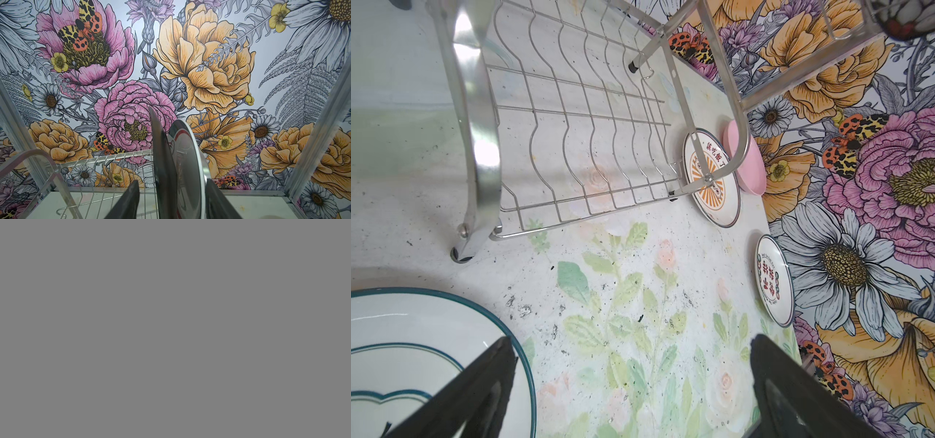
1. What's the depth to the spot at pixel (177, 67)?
16.5 inches
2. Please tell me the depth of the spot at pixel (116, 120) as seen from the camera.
19.7 inches
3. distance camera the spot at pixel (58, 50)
16.2 inches
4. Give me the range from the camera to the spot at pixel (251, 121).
18.9 inches
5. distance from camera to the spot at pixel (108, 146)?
21.6 inches
